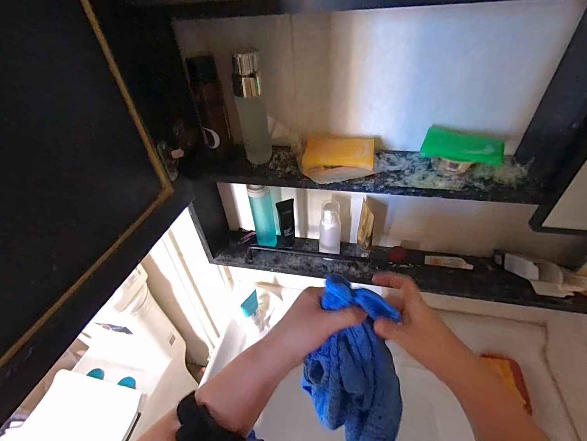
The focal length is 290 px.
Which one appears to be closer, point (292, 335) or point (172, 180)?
point (292, 335)

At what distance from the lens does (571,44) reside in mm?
350

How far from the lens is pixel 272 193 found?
1.937 feet

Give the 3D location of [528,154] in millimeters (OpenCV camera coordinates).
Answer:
(339, -94, 416)

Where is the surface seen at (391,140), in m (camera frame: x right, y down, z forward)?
(0.166, -0.134, 0.488)

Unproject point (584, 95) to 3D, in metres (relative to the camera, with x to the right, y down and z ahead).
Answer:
(0.327, -0.140, 0.325)

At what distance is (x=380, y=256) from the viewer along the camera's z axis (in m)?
0.630

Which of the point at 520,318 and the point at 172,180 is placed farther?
the point at 520,318

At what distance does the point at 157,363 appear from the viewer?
1091mm

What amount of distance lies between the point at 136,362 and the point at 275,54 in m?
1.175

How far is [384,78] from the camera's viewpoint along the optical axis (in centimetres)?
43.4

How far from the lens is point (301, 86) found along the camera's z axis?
464mm

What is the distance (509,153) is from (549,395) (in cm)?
56.5

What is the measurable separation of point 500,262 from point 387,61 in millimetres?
430

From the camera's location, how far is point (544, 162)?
1.245 ft

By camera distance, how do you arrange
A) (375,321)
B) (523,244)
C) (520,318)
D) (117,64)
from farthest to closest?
(520,318) → (523,244) → (117,64) → (375,321)

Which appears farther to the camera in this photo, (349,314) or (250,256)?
(250,256)

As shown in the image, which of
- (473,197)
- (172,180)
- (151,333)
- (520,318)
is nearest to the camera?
(473,197)

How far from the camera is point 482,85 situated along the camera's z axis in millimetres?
412

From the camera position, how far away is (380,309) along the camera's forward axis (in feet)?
1.033

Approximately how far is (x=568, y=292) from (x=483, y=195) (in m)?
0.227

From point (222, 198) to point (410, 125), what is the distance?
40.7cm

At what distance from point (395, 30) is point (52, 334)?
551 mm
